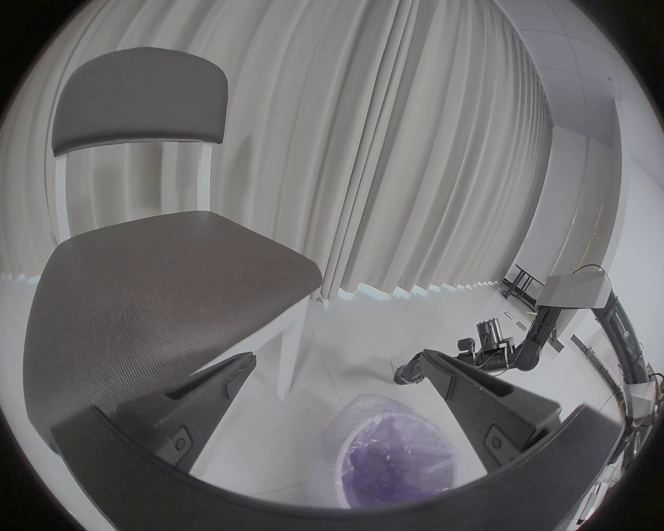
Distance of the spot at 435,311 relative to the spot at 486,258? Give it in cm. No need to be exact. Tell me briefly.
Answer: It comes to 112 cm.
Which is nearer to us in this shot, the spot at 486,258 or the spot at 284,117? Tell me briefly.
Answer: That would be the spot at 284,117.
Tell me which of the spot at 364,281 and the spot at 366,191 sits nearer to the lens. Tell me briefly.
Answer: The spot at 366,191 is the nearer one.
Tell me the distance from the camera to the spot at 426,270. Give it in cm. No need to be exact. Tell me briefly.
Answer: I'd say 118 cm.
